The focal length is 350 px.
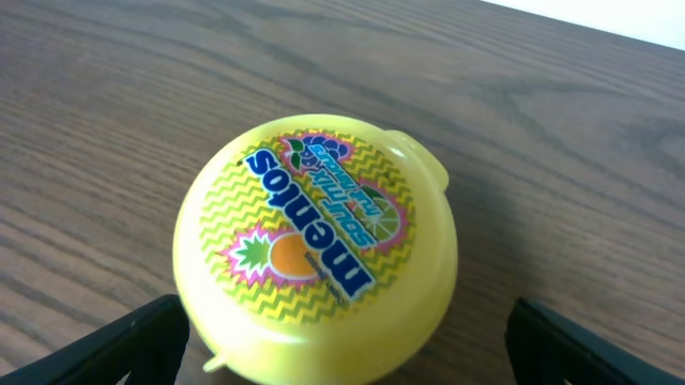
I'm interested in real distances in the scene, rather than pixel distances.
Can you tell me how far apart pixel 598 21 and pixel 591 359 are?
11.11 inches

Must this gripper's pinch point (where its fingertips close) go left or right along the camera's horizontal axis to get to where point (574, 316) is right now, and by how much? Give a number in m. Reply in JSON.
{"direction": "right", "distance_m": 0.099}

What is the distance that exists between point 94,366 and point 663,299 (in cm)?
20.7

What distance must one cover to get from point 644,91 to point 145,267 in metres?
0.31

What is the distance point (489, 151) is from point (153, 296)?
179mm

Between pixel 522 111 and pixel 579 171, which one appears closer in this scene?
pixel 579 171

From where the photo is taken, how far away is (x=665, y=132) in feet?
0.67

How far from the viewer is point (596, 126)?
20.5 cm

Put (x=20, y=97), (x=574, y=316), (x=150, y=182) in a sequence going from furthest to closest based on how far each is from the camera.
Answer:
(x=20, y=97) → (x=150, y=182) → (x=574, y=316)

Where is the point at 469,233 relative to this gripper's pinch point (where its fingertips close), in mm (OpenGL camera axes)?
(60, 14, -70)

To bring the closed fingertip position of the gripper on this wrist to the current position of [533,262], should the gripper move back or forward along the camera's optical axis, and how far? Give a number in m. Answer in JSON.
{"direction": "forward", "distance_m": 0.063}

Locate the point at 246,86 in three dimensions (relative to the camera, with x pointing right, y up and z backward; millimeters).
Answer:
(-60, 65, -210)

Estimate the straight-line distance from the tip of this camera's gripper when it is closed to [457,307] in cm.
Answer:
7.2

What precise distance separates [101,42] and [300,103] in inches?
5.65

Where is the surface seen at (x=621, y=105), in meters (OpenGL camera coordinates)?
(0.173, 0.055, -0.215)

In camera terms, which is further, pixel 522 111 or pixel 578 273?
pixel 522 111

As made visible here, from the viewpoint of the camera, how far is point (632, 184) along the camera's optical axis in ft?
0.60

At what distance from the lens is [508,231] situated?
0.17 m

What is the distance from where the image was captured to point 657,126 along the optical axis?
0.21m

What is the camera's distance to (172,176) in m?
0.17

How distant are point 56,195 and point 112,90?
73mm

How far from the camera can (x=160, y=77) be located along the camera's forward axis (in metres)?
0.21

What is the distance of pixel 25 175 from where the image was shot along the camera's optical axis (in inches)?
6.73

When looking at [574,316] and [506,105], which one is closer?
[574,316]

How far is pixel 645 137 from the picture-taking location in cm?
20.2

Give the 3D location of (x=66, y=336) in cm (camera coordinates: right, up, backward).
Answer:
(-10.9, -5.6, -13.4)

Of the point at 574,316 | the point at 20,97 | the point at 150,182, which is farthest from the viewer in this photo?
the point at 20,97
